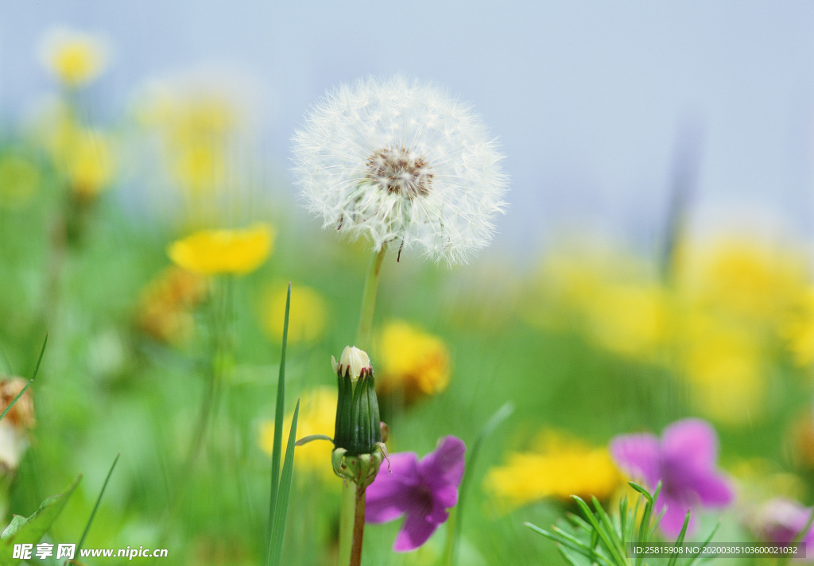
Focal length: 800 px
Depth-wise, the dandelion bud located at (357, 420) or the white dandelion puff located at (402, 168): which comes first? Comparing the dandelion bud located at (357, 420) and the white dandelion puff located at (402, 168), the smaller distance from the camera belongs to the dandelion bud.
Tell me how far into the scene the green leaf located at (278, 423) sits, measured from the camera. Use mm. The estimated depth of the green leaf located at (278, 423) from the camera is 143 millimeters.
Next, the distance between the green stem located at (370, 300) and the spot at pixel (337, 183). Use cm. The real-world distance between the green stem located at (370, 300) and the spot at pixel (337, 183) is approximately 3.1 centimeters.
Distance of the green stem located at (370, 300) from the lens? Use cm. The camera sees the green stem located at (370, 300) at a depth of 14.9 centimeters.
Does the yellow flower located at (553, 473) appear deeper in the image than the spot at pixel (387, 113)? yep
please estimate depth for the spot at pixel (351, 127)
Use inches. From the lens, the spot at pixel (351, 127) is about 6.8 inches away.
